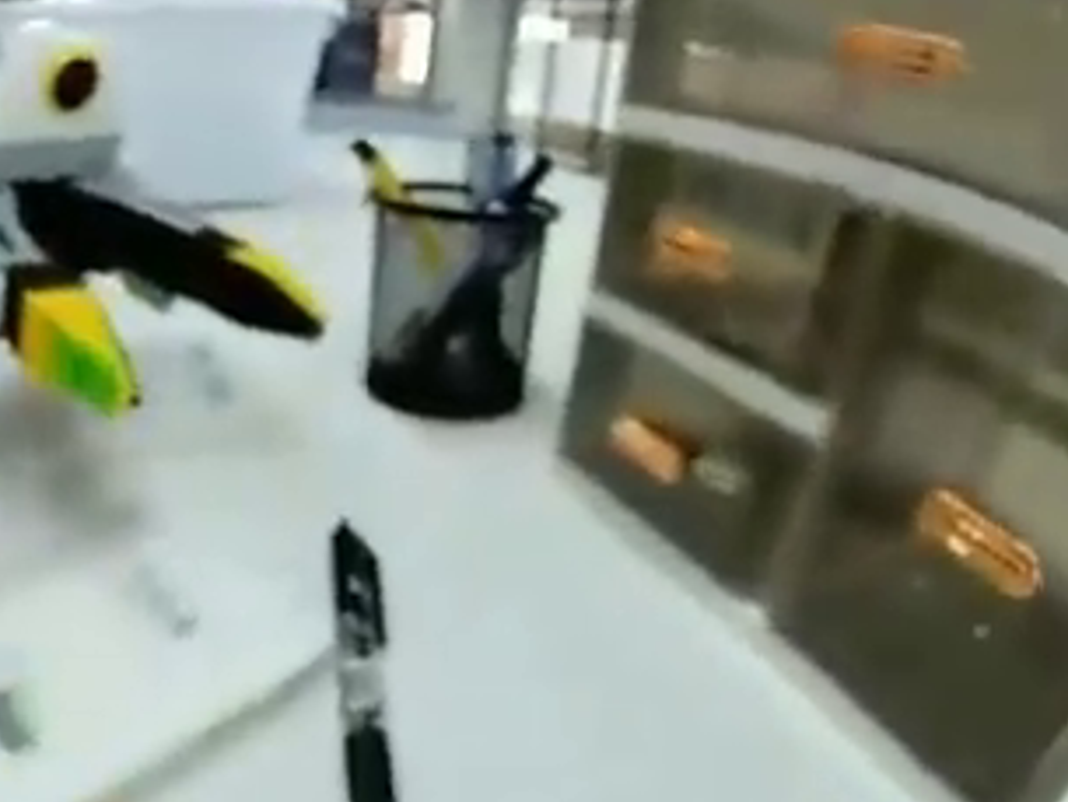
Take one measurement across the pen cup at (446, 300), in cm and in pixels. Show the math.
Actual size ≈ 7.3 cm
Endpoints: (372, 298), (533, 304)
Size in the image = √((533 - 372)² + (304 - 298)²) = 161 px
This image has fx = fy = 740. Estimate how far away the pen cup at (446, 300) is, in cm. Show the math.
Depth = focal length · actual size / size in the image = 740 · 7.3 / 161 = 33.6 cm
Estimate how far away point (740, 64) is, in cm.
17.9
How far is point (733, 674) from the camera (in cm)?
21.0
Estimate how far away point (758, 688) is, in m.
0.205
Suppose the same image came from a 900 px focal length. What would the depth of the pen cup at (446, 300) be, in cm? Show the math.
Depth = focal length · actual size / size in the image = 900 · 7.3 / 161 = 40.8 cm
